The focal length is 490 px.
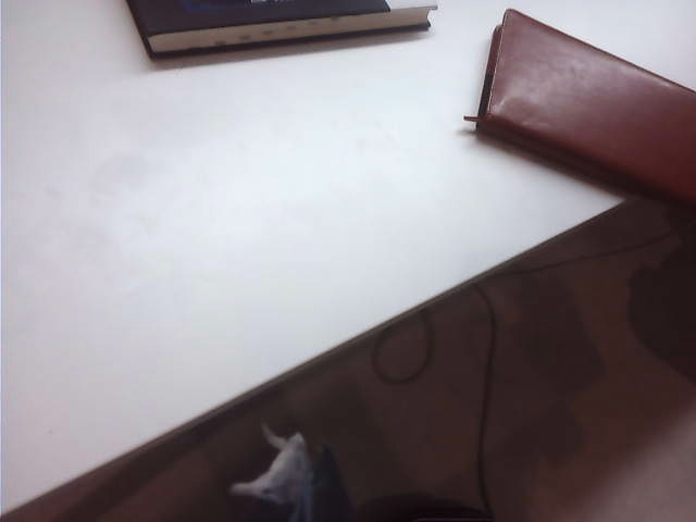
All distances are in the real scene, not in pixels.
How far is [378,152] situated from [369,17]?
0.414 feet

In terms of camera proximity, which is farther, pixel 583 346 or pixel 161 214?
pixel 583 346

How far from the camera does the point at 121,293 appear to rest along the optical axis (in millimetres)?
276

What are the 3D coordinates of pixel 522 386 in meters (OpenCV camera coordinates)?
(0.379, 0.285, 1.135)

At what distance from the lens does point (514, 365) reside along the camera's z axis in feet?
3.784

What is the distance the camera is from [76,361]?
10.03 inches

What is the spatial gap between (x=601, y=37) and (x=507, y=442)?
83.1cm

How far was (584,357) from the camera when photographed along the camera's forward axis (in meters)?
1.207

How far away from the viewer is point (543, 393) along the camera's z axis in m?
1.140

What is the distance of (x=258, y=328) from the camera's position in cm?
28.8

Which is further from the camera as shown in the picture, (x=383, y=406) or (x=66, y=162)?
(x=383, y=406)

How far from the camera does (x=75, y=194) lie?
0.962ft

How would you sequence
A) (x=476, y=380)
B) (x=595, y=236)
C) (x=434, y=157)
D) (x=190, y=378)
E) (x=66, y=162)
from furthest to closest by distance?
1. (x=595, y=236)
2. (x=476, y=380)
3. (x=434, y=157)
4. (x=66, y=162)
5. (x=190, y=378)

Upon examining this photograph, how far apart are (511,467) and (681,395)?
0.516m

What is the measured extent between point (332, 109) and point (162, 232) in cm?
16.1

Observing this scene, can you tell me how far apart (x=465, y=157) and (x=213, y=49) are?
0.210m

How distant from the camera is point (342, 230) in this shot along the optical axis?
0.333m

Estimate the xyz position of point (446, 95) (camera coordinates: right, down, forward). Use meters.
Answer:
(0.076, -0.142, 0.421)

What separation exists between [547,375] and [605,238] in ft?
1.567

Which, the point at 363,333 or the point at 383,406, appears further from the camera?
the point at 383,406

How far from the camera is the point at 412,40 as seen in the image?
0.440 meters

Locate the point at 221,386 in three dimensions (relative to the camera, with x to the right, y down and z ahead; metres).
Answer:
(-0.074, 0.067, 0.268)

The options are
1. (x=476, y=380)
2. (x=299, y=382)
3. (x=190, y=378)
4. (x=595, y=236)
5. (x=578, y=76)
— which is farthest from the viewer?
(x=595, y=236)
